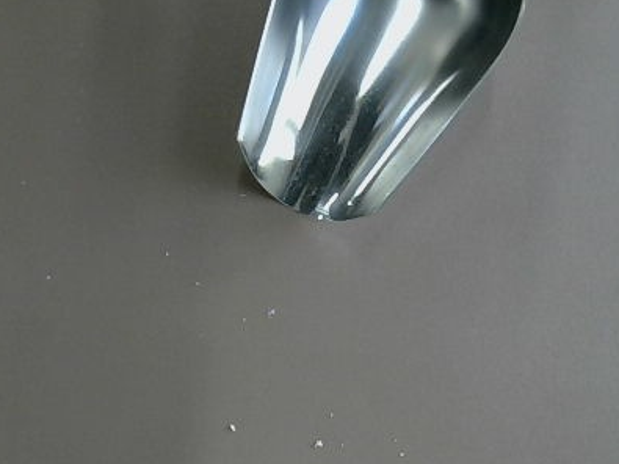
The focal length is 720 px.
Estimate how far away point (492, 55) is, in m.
0.29
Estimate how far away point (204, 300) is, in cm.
32.6
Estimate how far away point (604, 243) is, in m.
0.33
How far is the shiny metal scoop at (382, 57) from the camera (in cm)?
29.3
